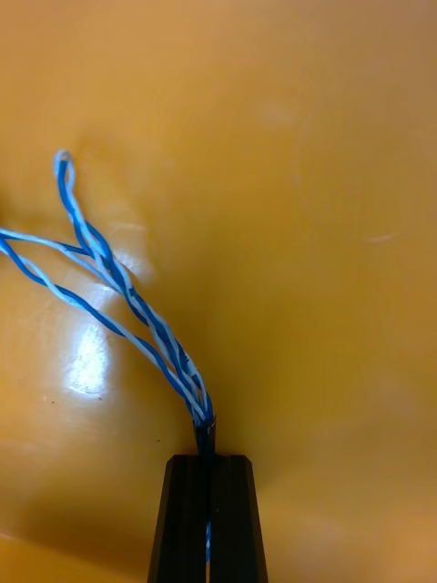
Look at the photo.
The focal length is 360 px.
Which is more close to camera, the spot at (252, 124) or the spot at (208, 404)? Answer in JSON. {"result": "spot at (252, 124)"}
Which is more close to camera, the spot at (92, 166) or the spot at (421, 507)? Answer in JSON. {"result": "spot at (92, 166)"}
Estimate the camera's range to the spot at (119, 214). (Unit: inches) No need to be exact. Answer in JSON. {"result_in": 3}
